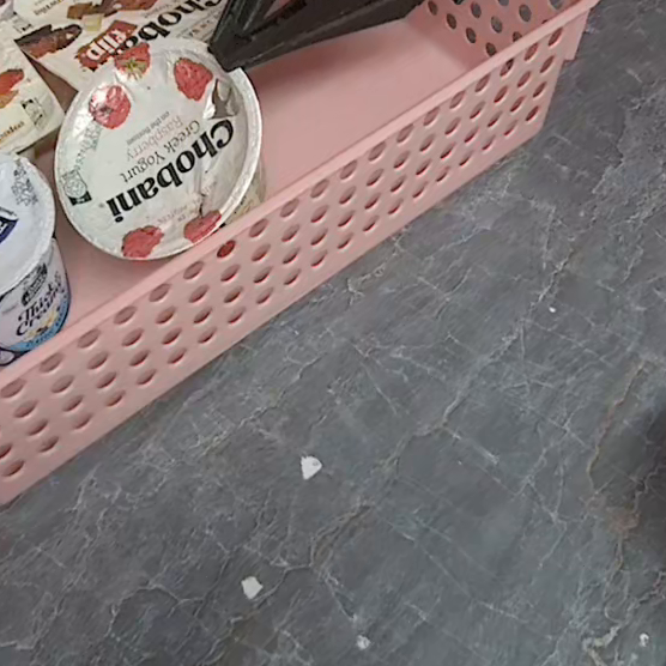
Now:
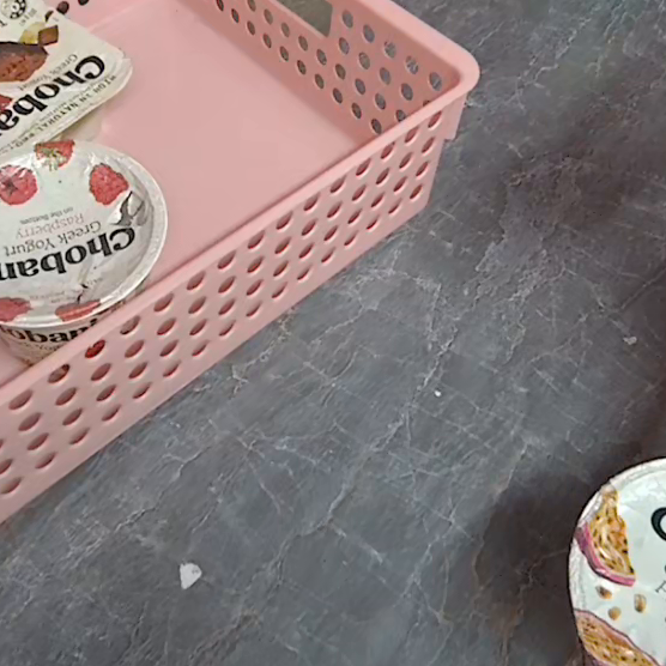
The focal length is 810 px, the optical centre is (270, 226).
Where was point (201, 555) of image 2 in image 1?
[321, 450]
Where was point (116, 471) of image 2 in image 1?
[240, 372]
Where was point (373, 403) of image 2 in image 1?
[487, 316]
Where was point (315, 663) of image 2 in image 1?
[432, 551]
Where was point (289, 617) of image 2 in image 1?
[406, 509]
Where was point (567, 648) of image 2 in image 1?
out of view
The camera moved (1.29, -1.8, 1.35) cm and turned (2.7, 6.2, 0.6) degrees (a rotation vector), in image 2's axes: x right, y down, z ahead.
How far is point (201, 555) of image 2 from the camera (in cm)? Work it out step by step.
In image 1: (321, 450)
Lens distortion: small, but non-square pixels can throw off triangulation
Depth ≈ 30.9 cm
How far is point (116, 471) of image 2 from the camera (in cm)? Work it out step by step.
In image 1: (240, 372)
Lens distortion: small, but non-square pixels can throw off triangulation
Depth ≈ 33.1 cm
